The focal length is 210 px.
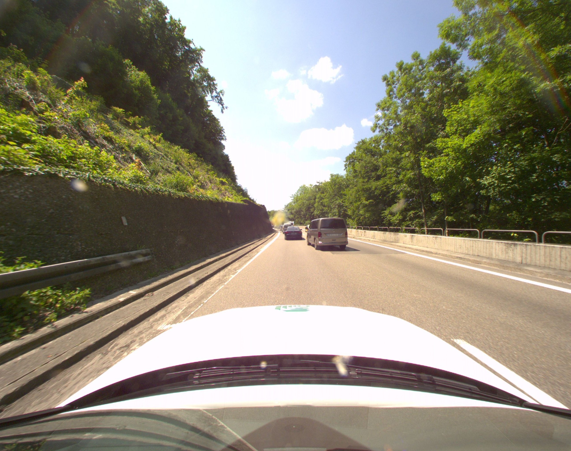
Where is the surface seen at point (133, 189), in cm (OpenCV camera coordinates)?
(-434, -96, 596)

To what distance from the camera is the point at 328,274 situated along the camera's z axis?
641 cm

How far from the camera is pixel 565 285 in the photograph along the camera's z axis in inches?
203

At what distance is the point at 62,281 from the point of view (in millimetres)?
3385

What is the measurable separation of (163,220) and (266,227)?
29.9 m

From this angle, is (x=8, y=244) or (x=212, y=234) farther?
(x=212, y=234)

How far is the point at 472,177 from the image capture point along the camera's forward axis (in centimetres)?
1228

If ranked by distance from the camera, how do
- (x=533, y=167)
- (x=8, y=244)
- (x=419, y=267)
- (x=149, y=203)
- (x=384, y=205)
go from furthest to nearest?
(x=384, y=205)
(x=533, y=167)
(x=419, y=267)
(x=149, y=203)
(x=8, y=244)

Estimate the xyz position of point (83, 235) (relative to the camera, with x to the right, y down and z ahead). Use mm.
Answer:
(-3998, 226, 4139)

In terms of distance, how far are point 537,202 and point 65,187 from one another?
17317 millimetres

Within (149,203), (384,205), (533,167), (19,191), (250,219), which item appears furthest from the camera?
(384,205)

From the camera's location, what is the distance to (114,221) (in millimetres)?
4998

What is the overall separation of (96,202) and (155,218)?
1.91 m

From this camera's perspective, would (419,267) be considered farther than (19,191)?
Yes

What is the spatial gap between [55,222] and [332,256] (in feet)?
30.0

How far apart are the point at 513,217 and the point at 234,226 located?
16207 millimetres

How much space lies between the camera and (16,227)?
3.68m

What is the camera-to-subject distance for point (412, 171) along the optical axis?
20.0 metres

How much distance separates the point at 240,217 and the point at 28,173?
14112 mm

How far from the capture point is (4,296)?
2695mm

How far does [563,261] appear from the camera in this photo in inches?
241

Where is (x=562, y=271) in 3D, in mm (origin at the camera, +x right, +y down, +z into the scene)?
(7522, 1292, 5881)

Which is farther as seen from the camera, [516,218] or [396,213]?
[396,213]
